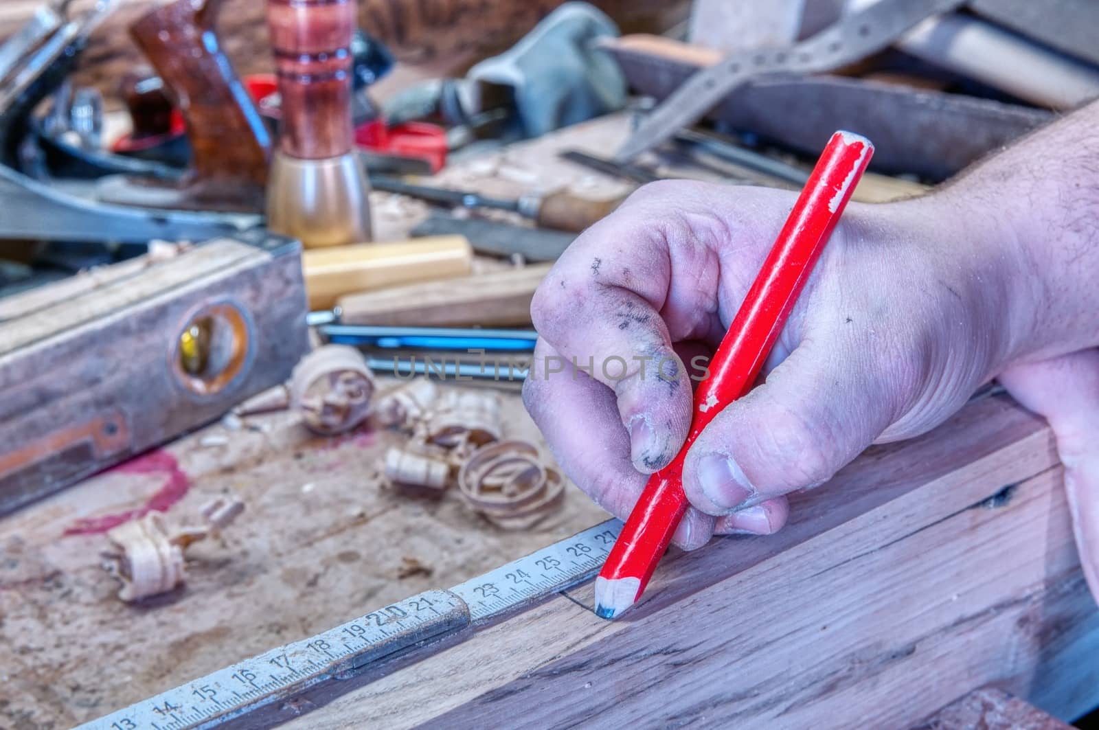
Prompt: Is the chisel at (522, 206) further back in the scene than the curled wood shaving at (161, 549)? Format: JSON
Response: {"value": true}

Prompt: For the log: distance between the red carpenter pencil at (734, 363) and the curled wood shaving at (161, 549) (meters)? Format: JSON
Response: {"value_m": 0.188}

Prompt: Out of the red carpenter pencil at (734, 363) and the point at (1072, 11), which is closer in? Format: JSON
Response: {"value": "red carpenter pencil at (734, 363)"}

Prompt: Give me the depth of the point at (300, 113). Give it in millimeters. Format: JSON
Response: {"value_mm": 629}

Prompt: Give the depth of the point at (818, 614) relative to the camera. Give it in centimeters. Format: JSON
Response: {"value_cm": 42.6}

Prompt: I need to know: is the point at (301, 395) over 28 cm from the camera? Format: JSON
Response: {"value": true}

